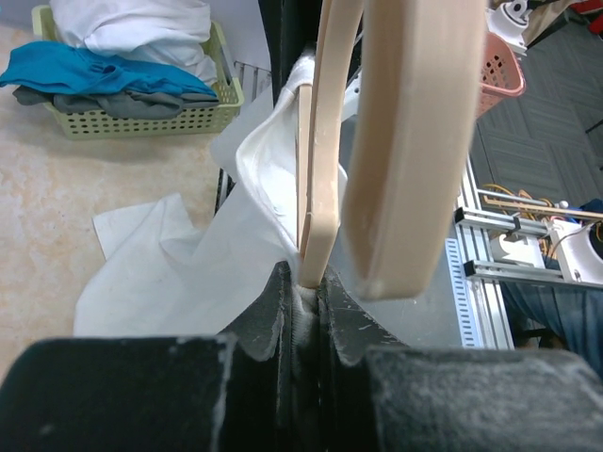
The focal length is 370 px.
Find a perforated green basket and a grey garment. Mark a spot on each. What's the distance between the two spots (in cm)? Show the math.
Perforated green basket: pixel (95, 124), depth ≈ 56.7 cm
Grey garment: pixel (128, 104), depth ≈ 53.4 cm
Gap across the image ≈ 7.1 cm
Depth gap = 56.7 - 53.4 = 3.3 cm
Total distance = sqrt(gap across the image^2 + depth gap^2) = sqrt(7.1^2 + 3.3^2) = 7.8 cm
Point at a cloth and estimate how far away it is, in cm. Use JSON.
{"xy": [164, 32], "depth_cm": 60.8}
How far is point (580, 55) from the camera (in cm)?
390.0
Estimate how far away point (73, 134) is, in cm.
57.5
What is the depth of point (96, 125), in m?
0.570
